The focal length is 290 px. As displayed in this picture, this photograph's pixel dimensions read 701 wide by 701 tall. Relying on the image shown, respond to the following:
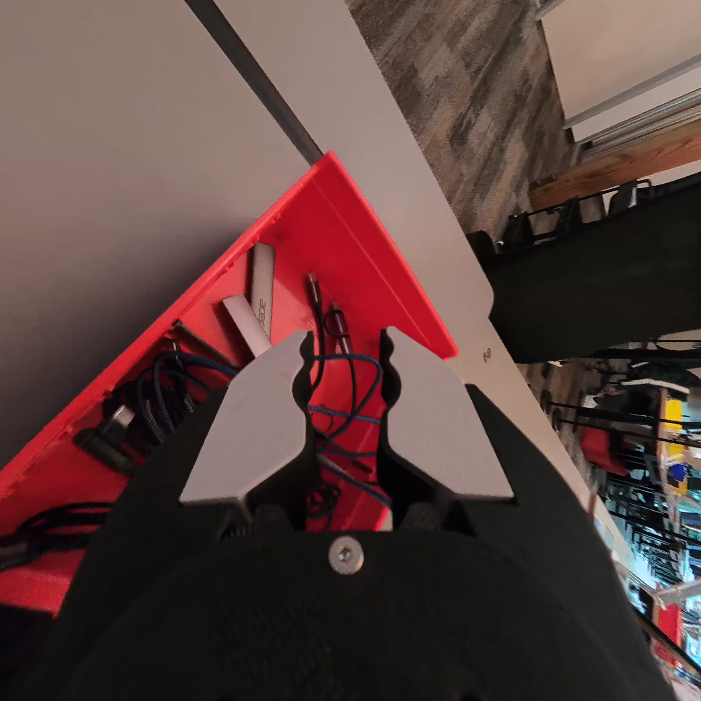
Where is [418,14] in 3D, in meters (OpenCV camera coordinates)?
(0.349, -1.715, 1.501)

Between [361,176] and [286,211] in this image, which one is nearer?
[286,211]

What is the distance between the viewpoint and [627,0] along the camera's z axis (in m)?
2.257

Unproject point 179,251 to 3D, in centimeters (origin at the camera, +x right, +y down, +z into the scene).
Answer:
(-13.2, -7.7, 22.8)

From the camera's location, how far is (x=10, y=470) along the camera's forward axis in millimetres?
106

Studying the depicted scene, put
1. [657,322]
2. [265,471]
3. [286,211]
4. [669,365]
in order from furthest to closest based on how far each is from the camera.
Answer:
[669,365]
[657,322]
[286,211]
[265,471]

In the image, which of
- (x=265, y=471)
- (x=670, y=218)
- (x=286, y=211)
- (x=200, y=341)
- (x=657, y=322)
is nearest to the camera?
(x=265, y=471)

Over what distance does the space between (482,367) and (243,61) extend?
1.924 feet

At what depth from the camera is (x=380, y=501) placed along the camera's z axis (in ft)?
0.774

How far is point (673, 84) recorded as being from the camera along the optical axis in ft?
8.052

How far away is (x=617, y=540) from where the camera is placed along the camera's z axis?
1.584m

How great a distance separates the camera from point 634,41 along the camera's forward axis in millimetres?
2407

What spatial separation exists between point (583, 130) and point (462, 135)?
2231mm

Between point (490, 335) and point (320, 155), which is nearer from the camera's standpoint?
point (320, 155)

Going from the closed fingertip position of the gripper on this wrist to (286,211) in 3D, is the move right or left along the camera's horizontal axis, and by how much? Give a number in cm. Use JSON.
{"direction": "left", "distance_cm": 5.2}

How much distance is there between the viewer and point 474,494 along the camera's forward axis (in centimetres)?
6.4

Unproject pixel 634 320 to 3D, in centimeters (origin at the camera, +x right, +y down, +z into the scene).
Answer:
(68.8, -7.2, 71.2)

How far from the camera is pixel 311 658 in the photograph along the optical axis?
40 millimetres

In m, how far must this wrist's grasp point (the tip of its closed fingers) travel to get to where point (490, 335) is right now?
0.578

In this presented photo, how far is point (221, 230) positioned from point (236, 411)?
214 millimetres

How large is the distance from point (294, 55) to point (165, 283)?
0.257 m

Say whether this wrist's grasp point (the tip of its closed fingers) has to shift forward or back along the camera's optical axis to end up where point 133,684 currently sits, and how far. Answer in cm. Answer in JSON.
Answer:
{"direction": "back", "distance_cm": 10.7}

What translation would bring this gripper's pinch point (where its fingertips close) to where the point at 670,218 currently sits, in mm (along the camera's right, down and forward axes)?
(553, -222, 362)

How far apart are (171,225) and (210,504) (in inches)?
9.12

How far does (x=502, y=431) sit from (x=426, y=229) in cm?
40.9

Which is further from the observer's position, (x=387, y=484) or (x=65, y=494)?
(x=65, y=494)

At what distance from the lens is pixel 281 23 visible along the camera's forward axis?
0.274 meters
